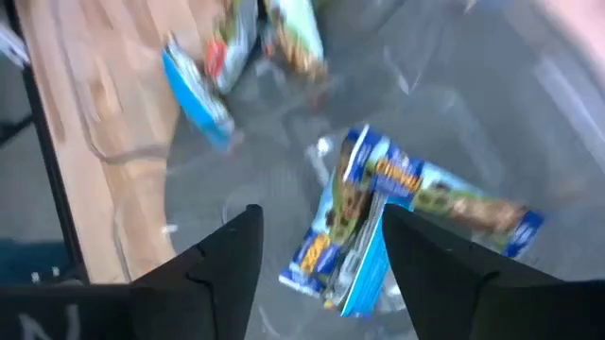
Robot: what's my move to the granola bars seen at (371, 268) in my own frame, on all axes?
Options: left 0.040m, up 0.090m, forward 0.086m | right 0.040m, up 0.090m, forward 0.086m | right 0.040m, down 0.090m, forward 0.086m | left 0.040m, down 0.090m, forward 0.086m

right 0.040m, down 0.090m, forward 0.086m

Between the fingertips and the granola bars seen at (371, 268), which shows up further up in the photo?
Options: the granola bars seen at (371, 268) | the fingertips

the fingertips

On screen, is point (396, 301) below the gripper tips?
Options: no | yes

yes

